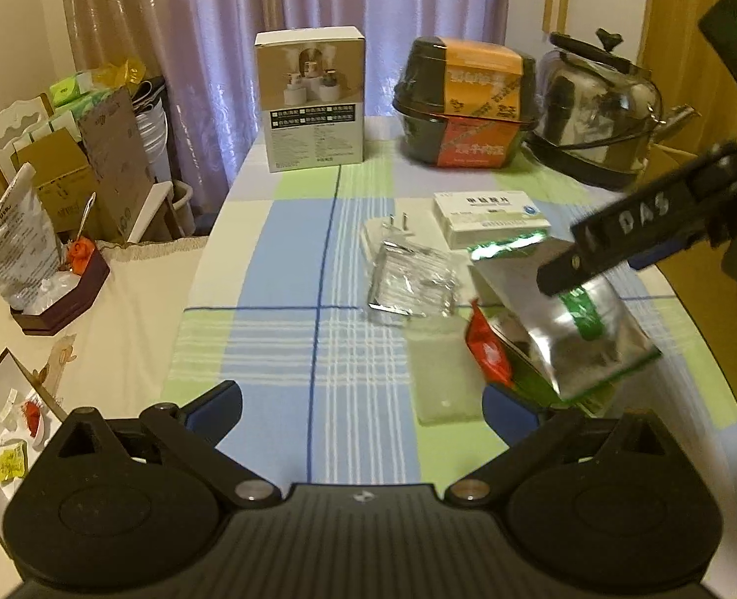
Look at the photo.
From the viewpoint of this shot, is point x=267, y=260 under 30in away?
yes
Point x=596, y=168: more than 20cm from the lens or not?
yes
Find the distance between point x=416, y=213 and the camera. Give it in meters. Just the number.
0.414
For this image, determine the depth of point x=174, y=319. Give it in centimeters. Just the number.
64.6
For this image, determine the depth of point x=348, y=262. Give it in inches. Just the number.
14.0
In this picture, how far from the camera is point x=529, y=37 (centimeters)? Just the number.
90.2
